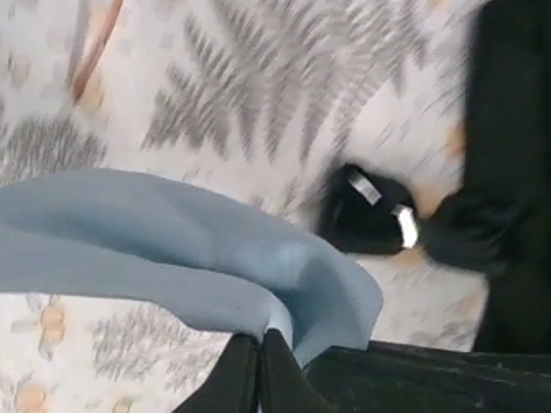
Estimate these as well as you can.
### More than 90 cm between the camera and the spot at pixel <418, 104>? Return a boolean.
false

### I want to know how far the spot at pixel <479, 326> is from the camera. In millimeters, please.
The depth is 447 mm.

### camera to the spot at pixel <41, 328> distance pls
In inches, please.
It's about 11.2 in away.

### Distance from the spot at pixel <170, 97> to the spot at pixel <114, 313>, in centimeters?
That's roughly 9.5 cm.

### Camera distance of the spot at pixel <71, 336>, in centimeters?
Somewhere near 29.4 cm.

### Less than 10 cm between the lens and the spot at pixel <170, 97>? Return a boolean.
false

